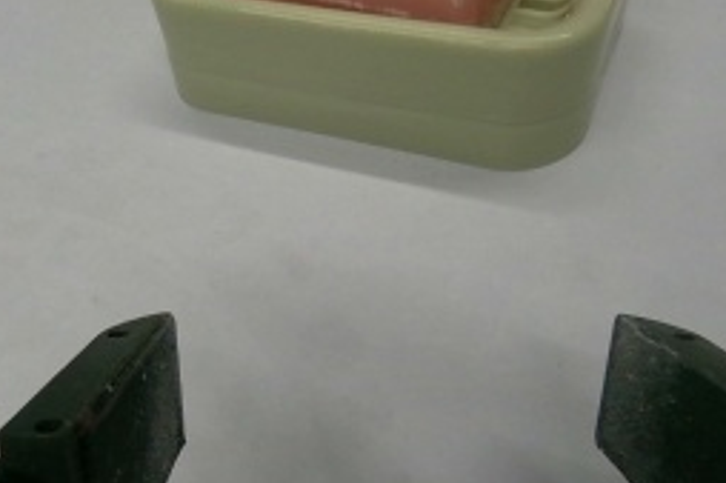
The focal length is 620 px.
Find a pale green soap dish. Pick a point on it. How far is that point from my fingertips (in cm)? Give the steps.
Where the fingertips would meet: at (388, 367), depth ≈ 11.2 cm
Pale green soap dish: at (467, 95), depth ≈ 14.4 cm
Forward = object depth − fingertip depth = 14.4 − 11.2 = 3.2 cm
Right of the fingertips ≈ 2.1 cm
Down from the fingertips ≈ -6.1 cm
Distance = √(forward² + right² + down²) = √(3.2² + 2.1² + (-6.1)²) = 7.2 cm
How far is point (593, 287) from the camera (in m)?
0.135
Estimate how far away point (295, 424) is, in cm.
12.6
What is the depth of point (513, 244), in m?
0.144
